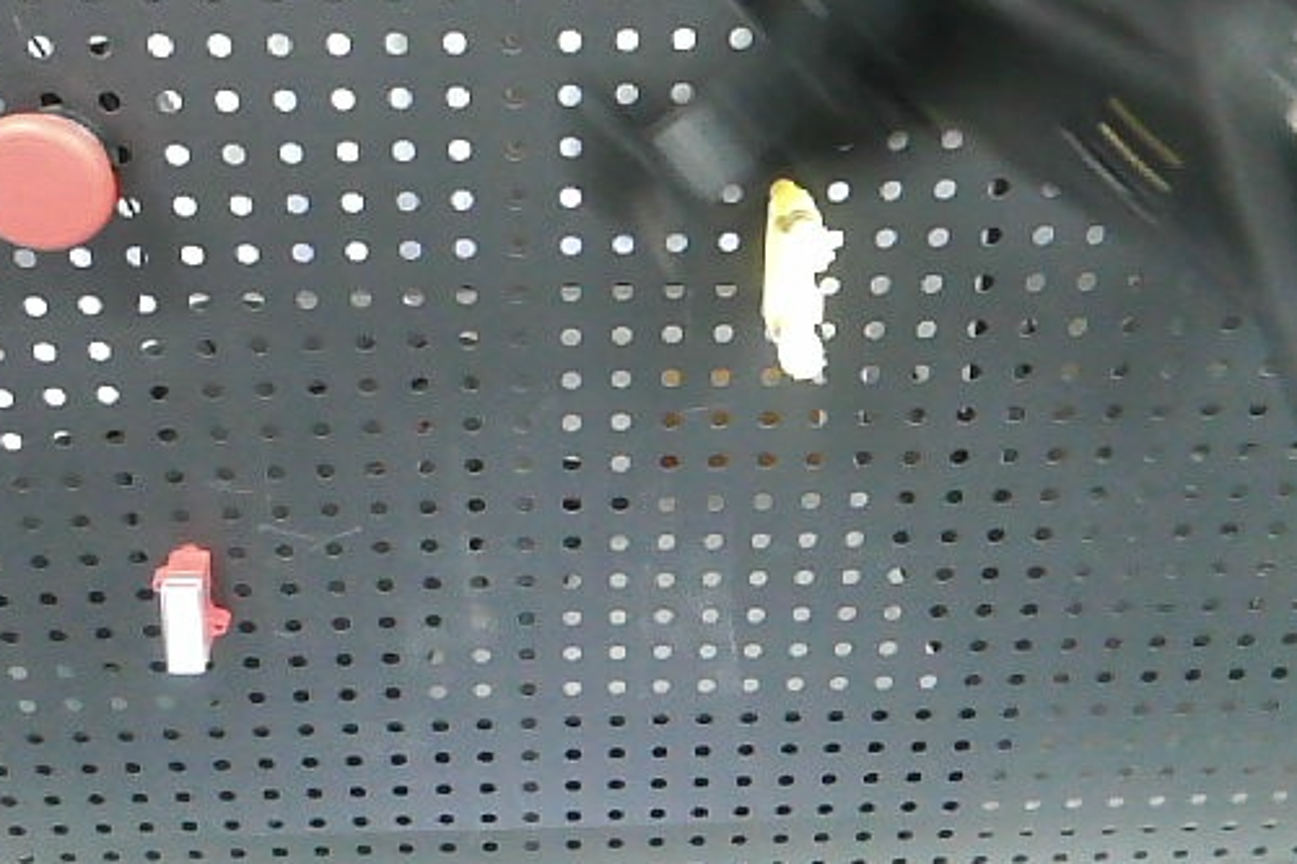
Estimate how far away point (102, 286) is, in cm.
37.9
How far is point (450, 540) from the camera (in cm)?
42.6
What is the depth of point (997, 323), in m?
0.40
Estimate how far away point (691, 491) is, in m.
0.42
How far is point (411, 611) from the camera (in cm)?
43.7
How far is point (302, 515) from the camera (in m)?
0.42
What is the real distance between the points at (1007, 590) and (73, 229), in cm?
32.3
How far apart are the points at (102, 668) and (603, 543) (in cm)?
18.1
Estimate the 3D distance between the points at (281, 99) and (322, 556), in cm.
16.0
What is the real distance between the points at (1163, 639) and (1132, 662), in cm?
1.4
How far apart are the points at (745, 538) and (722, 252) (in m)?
0.10
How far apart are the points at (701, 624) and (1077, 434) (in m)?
0.14
